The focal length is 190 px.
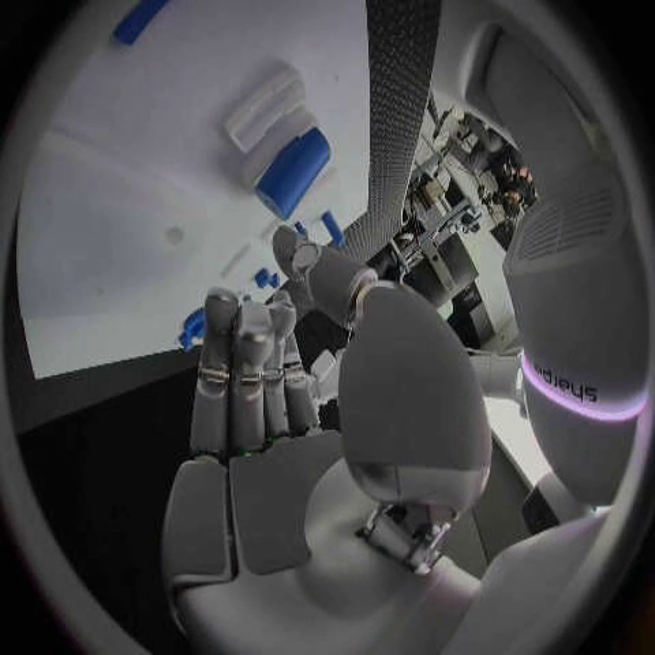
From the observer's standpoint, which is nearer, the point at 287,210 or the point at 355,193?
the point at 287,210

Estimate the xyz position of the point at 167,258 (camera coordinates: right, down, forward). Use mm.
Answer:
(-143, -50, 130)

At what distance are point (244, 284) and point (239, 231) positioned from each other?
0.10m

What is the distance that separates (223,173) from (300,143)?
62 mm

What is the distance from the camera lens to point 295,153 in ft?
0.37

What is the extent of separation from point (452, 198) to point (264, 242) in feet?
5.33

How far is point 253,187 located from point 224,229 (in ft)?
0.15

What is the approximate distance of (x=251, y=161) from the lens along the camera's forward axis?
0.390ft

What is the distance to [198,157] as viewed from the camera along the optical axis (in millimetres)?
87

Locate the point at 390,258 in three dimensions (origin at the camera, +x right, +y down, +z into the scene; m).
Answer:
(0.588, -0.468, 1.484)

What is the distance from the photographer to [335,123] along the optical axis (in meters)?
0.13

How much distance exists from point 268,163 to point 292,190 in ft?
0.13

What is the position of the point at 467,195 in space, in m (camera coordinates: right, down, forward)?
(0.982, -0.710, 0.902)

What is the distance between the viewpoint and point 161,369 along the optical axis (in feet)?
0.94

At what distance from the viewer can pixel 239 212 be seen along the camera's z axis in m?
0.15

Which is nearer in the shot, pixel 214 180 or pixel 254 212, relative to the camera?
pixel 214 180

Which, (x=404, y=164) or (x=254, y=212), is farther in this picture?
(x=404, y=164)

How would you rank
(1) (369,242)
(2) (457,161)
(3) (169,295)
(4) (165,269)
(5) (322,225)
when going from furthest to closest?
(2) (457,161), (1) (369,242), (5) (322,225), (3) (169,295), (4) (165,269)

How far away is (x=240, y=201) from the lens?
14.6 centimetres

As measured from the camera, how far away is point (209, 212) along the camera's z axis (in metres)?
0.13

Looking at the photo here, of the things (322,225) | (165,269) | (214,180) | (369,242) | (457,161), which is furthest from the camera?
(457,161)

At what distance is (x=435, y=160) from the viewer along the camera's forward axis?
0.92 m

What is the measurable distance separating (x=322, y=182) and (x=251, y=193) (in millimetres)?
88
